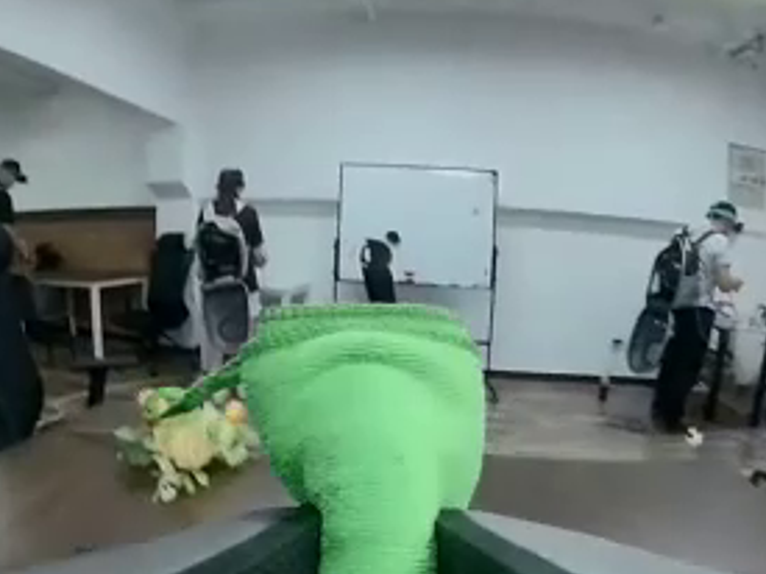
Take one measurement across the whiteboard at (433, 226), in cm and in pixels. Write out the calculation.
True span ≈ 117.4 cm
Endpoints: (337, 222), (493, 229)
Span in pixels = √((493 - 337)² + (229 - 222)²) = 156 px
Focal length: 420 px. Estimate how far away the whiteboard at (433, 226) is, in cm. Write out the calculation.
Distance from the camera = focal length · true span / span in pixels = 420 · 117.4 / 156 = 316.1 cm
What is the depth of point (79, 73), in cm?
215.0
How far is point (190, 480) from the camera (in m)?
0.53
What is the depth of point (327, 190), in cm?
345.8
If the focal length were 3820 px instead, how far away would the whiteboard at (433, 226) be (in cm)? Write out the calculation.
Distance from the camera = focal length · true span / span in pixels = 3820 · 117.4 / 156 = 2874.8 cm
